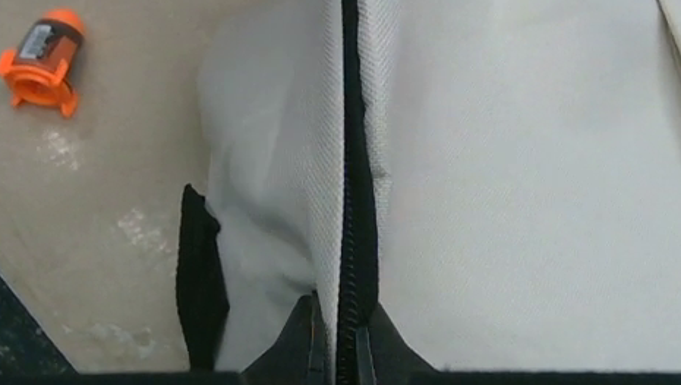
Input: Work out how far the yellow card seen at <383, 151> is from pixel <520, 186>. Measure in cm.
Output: Yellow card not visible.
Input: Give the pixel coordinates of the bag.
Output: <542, 128>
